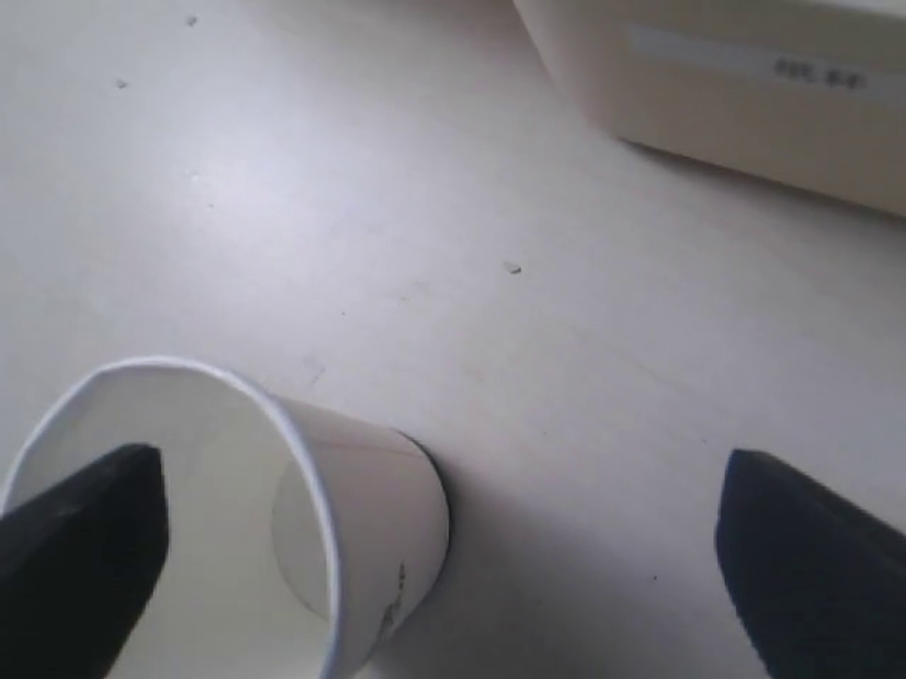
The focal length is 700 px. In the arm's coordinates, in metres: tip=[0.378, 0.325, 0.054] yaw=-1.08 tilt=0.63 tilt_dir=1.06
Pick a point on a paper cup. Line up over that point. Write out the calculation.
Paper cup: pixel (244, 604)
Going straight down, the gripper lands at: (538, 470)
Offset right in the image ≈ -0.072 m
Offset up in the image ≈ -0.035 m
Image right, in the arm's axes = (cos(yaw), sin(yaw)) = (cos(-1.08), sin(-1.08)) = (0.471, -0.882)
Image up, in the arm's axes = (-sin(yaw), cos(yaw)) = (0.882, 0.471)
Move = offset right · image right + offset up · image up = -0.072 · (0.471, -0.882) + (-0.035) · (0.882, 0.471) = (-0.065, 0.047) m
New position = tip + move = (0.378, 0.325) + (-0.065, 0.047) = (0.313, 0.372) m
Length of the move = √((-0.065)² + 0.047²) = 0.080 m
Lined up before moving (within 0.02 m)? 0.080 ≥ 0.02, so no
